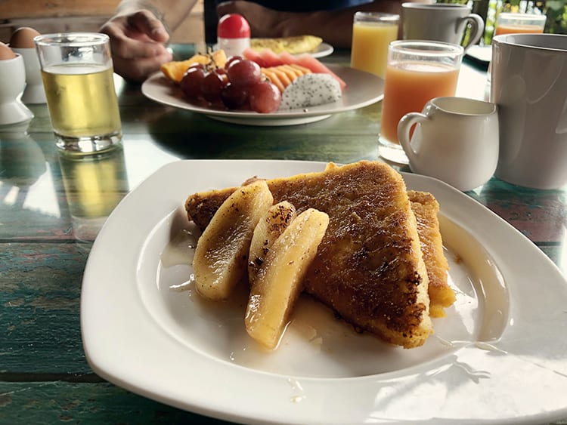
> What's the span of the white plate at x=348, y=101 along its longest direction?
0.215 m
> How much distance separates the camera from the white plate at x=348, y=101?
0.625 m
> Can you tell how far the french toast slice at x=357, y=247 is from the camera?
0.367 m
